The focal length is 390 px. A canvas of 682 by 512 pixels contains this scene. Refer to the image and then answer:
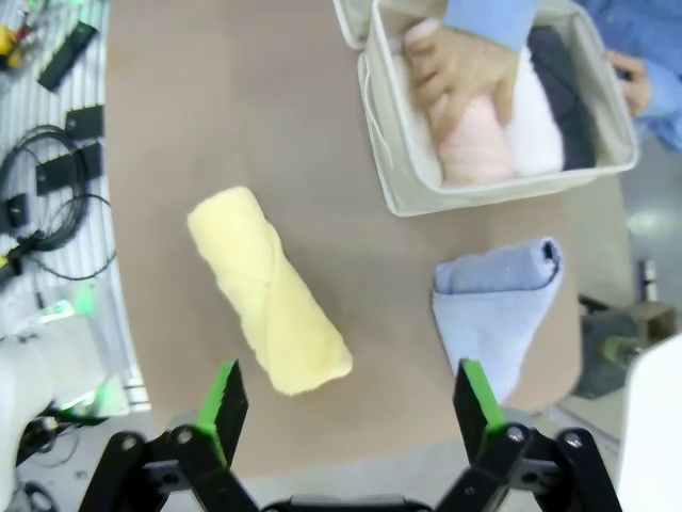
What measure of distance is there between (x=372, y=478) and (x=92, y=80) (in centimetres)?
156.2

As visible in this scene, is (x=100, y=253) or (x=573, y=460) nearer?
(x=573, y=460)

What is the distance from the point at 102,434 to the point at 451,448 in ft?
4.787

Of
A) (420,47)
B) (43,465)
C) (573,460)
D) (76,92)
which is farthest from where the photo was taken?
(43,465)

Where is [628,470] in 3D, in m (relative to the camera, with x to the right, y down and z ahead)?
(0.558, 0.402, 0.524)

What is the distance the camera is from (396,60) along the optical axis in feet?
1.446

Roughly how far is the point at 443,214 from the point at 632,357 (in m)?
0.886

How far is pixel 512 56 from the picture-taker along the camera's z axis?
32.3 cm

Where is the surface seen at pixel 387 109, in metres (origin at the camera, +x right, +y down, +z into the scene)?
(0.043, -0.146, 0.344)

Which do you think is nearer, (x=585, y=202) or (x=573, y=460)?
(x=573, y=460)

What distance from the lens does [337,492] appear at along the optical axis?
1367 millimetres

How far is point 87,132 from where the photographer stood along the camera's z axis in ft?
1.785

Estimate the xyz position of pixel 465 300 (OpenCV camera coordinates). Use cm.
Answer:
(12.3, 3.6, 37.2)

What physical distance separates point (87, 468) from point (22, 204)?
1393 millimetres

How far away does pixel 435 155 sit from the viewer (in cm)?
43.0

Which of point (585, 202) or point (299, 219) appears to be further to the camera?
point (585, 202)

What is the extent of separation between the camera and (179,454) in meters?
0.087

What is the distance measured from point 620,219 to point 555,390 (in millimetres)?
1451

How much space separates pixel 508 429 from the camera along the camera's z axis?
0.305ft

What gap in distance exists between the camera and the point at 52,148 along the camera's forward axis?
1.784 ft

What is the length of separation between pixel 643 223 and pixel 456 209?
5.441 ft

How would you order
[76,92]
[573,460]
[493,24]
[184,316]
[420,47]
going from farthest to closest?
[76,92], [184,316], [420,47], [493,24], [573,460]

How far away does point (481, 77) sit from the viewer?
33.5 centimetres
